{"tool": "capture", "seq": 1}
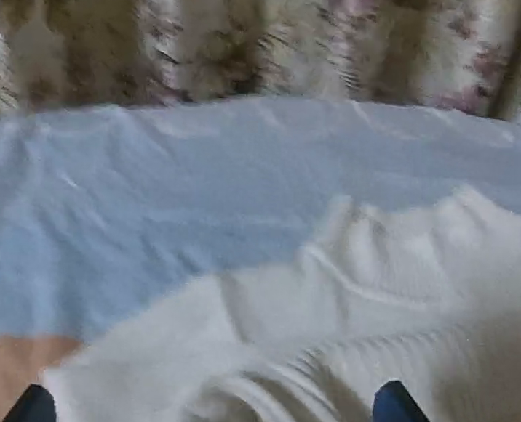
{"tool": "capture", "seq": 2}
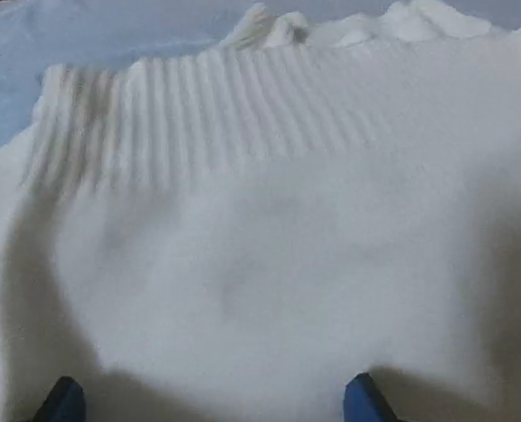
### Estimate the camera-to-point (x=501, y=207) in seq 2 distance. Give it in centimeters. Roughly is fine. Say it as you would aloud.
Sixteen centimetres.

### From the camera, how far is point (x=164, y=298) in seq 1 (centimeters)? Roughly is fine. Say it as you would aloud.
Twenty-four centimetres.

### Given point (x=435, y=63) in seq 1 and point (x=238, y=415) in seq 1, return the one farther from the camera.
Point (x=435, y=63) in seq 1.

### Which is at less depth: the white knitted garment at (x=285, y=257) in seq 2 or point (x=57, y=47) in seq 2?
The white knitted garment at (x=285, y=257) in seq 2.

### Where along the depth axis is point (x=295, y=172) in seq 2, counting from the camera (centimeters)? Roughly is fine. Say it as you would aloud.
Seventeen centimetres.

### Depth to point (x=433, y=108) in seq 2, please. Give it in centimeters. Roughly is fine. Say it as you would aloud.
Twenty centimetres.

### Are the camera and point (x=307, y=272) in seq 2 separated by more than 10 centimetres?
Yes.

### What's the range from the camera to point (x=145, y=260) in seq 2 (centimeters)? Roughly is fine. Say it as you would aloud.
Fourteen centimetres.

